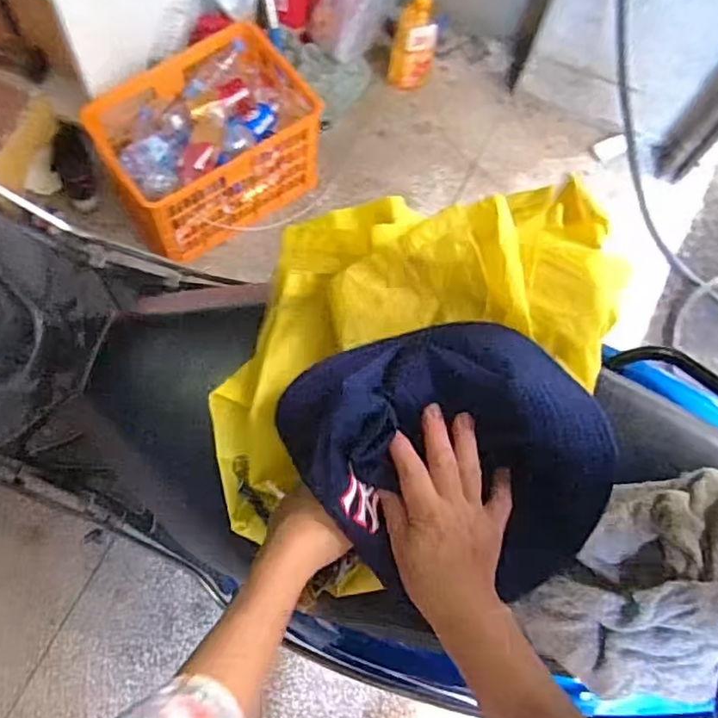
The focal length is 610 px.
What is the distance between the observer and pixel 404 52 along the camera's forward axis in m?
1.581

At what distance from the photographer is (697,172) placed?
1.600m

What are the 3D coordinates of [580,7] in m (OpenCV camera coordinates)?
(0.440, -0.707, 1.446)

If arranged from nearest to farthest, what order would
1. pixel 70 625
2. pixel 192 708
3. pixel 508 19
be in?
1. pixel 192 708
2. pixel 70 625
3. pixel 508 19

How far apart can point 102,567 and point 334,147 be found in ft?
3.702

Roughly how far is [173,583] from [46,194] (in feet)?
3.287

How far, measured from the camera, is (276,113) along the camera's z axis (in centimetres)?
143.0

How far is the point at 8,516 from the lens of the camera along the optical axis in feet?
3.943

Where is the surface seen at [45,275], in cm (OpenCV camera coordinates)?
(-55.6, -14.6, 103.7)

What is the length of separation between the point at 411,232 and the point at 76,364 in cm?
76.4

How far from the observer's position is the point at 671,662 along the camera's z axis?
1.602 feet

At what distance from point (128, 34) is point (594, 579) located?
1.470 meters

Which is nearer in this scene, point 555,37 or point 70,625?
point 70,625

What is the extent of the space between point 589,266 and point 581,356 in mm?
72

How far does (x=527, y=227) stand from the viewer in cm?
54.8

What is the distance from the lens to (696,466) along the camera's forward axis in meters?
0.543

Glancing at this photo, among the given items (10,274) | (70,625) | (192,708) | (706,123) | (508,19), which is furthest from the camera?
(508,19)

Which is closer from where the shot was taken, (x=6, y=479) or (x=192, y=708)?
(x=192, y=708)

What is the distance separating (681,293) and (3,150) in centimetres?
155.3

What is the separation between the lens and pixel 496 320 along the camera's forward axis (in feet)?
1.695

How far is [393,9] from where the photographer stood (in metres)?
1.647

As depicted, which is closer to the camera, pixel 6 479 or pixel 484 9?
pixel 6 479

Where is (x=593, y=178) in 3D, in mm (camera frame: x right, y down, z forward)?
(544, -412, 1618)
